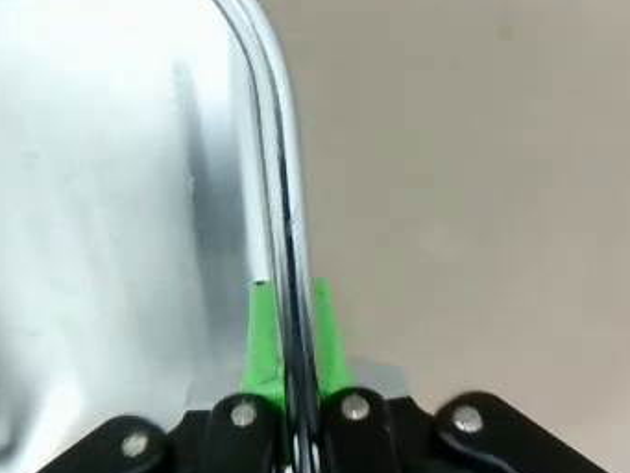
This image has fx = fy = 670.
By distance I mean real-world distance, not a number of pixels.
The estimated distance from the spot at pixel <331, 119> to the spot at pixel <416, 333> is 0.119 meters.
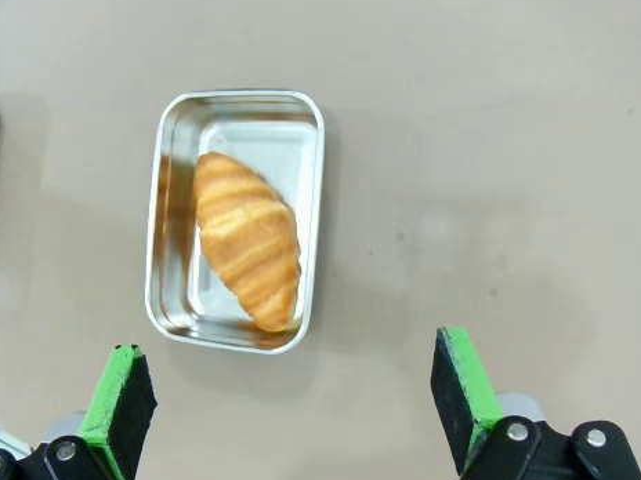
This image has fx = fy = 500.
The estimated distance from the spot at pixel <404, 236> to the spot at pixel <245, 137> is 0.149 meters.
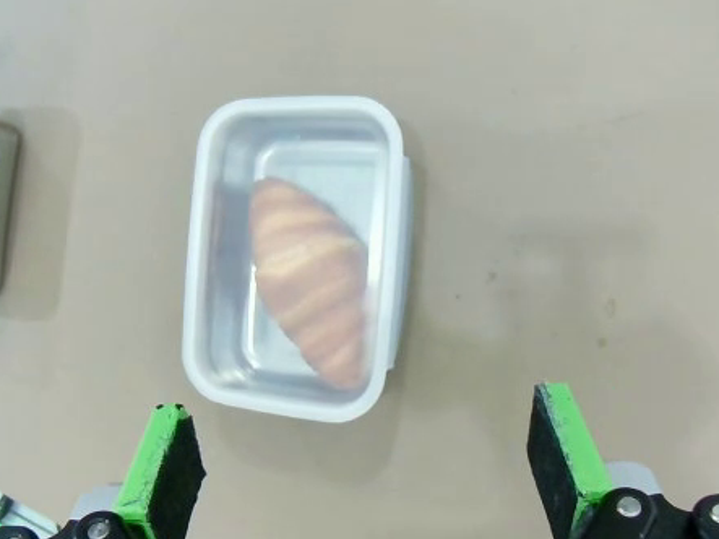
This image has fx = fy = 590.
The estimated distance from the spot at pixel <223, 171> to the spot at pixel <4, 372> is 0.319 meters.
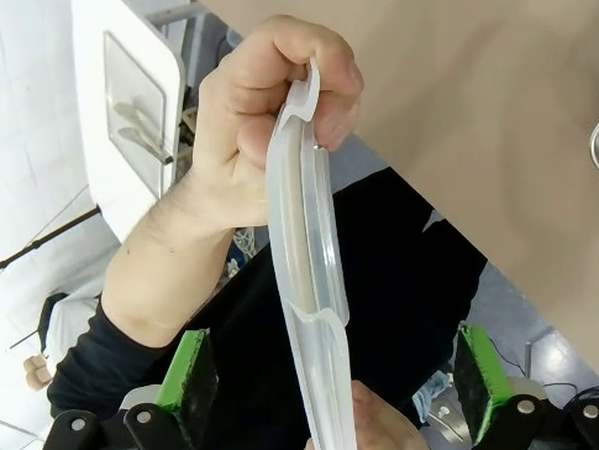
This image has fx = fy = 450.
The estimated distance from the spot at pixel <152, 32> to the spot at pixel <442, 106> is 0.628 meters.
